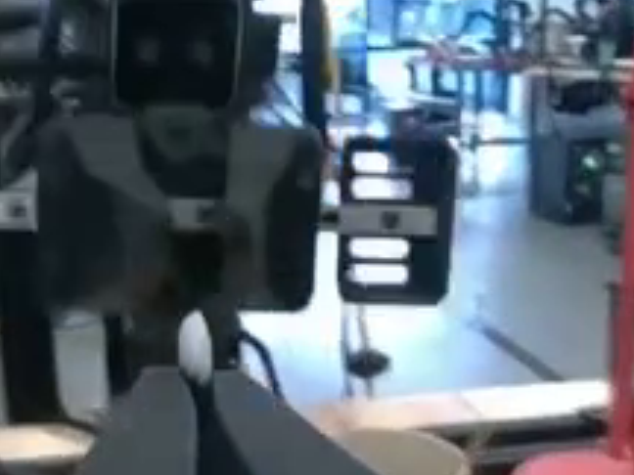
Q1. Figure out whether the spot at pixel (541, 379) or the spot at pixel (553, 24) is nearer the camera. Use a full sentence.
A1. Between the spot at pixel (541, 379) and the spot at pixel (553, 24), the nearer to the camera turns out to be the spot at pixel (541, 379).

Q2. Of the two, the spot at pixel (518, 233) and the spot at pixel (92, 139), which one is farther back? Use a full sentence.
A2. Of the spot at pixel (518, 233) and the spot at pixel (92, 139), the one with the larger depth is the spot at pixel (518, 233).

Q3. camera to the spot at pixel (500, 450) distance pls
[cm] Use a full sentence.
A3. The distance from the camera to the spot at pixel (500, 450) is 77.7 cm.

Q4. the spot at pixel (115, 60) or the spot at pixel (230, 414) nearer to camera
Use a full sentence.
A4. Of the spot at pixel (115, 60) and the spot at pixel (230, 414), nearest the camera position is the spot at pixel (230, 414).

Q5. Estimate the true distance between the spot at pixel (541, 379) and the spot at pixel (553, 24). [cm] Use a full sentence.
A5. Measured in 3D, the distance from the spot at pixel (541, 379) to the spot at pixel (553, 24) is 293.3 cm.

